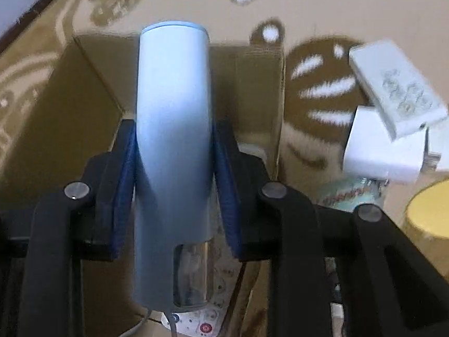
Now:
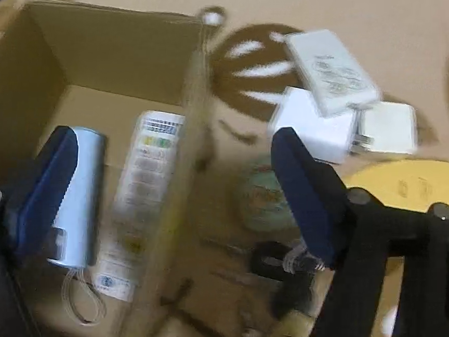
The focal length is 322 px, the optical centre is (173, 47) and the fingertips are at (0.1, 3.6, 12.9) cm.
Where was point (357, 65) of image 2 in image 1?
[423, 80]
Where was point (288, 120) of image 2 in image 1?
[359, 144]
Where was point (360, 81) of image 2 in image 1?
[427, 97]
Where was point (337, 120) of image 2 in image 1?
[408, 141]
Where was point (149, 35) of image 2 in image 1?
[220, 67]
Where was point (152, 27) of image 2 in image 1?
[223, 59]
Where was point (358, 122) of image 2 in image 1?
[426, 140]
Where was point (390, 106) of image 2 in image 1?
out of view
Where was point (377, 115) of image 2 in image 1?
[444, 132]
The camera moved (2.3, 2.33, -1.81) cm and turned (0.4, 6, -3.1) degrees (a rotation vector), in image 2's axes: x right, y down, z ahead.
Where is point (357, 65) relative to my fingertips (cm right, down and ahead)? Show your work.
Match in image 1: (423, 80)
Lens distortion: too large to triangulate
Depth by eye ≈ 23.6 cm
Right of the camera ≈ 15.3 cm
Down from the camera ≈ 1.5 cm
From the fingertips = (right, down, depth) - fingertips = (15.3, 1.5, 23.6) - (0.1, 3.6, 12.9) = (15.2, -2.1, 10.7) cm
Would closing now pinch that exact spot? no
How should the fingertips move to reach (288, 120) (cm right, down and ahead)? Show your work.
Match in image 1: (359, 144)
Lens distortion: too large to triangulate
Depth by eye ≈ 22.4 cm
Right of the camera ≈ 8.5 cm
Down from the camera ≈ 5.5 cm
From the fingertips = (right, down, depth) - fingertips = (8.5, 5.5, 22.4) - (0.1, 3.6, 12.9) = (8.4, 1.9, 9.5) cm
Would closing now pinch that exact spot? no
